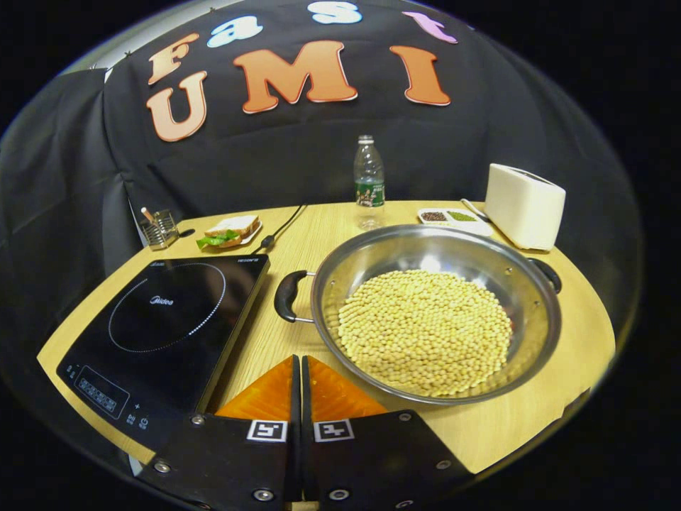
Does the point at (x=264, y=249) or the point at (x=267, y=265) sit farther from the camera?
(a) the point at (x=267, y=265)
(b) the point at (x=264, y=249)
b
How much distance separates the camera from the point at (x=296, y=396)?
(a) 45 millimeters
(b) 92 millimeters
b
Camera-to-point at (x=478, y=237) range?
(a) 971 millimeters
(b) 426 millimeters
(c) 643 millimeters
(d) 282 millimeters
d
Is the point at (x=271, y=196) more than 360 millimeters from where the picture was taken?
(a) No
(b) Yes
b
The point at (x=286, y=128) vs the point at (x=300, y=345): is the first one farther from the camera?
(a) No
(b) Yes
b
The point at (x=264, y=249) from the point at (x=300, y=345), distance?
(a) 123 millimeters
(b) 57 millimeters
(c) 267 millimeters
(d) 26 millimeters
c
